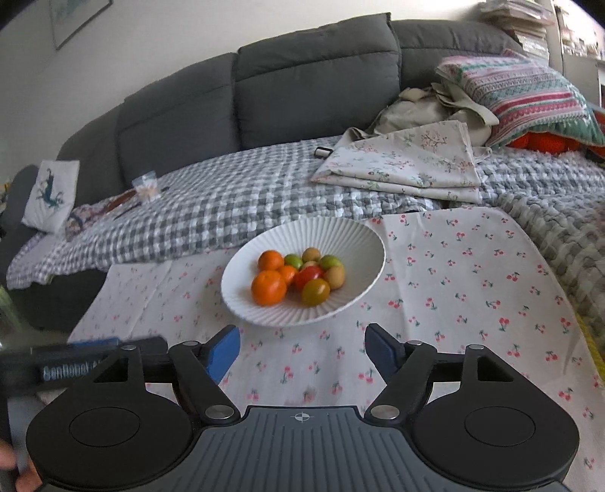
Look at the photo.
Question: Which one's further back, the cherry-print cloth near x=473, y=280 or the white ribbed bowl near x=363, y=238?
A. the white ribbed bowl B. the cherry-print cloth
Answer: A

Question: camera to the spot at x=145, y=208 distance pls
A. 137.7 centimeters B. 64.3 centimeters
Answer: B

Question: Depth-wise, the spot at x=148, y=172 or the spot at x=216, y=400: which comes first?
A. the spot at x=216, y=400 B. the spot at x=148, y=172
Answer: A

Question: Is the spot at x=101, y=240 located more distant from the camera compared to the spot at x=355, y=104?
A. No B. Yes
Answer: A

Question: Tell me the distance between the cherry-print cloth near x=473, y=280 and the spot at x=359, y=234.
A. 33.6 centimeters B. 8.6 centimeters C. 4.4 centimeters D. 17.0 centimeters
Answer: D

